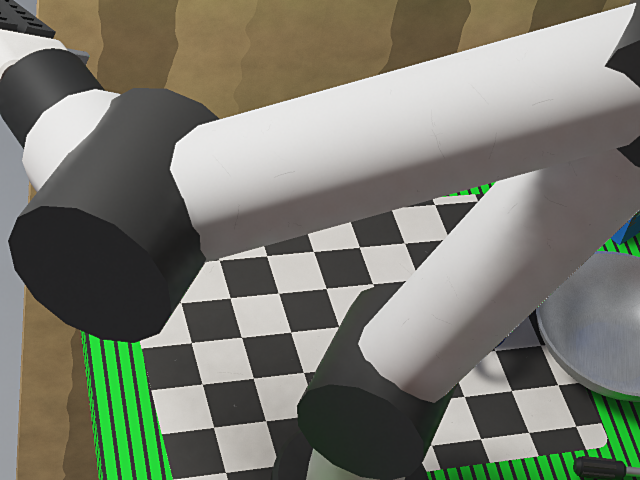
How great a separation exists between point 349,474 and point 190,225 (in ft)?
1.29

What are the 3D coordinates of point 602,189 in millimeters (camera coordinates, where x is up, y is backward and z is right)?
(29, -901, 160)

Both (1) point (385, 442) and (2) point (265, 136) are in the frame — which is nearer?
(2) point (265, 136)

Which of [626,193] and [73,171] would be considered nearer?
[73,171]

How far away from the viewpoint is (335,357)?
1.11 metres

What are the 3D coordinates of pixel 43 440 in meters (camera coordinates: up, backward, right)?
(-0.264, -2.098, -0.364)

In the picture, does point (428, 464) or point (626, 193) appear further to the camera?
point (428, 464)

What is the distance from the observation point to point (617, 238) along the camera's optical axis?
1.51 metres

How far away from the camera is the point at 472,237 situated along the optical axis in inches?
38.86

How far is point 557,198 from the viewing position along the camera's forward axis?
0.92m

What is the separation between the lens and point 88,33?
62.50 inches

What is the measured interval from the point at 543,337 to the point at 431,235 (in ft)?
0.56

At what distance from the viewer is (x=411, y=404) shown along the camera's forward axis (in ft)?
3.56

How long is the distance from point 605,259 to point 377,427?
1.375ft

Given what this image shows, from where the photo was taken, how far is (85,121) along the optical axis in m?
0.87

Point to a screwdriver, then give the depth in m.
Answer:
[603,468], 1.312 m

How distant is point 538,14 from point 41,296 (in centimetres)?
95.0

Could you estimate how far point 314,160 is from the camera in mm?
829
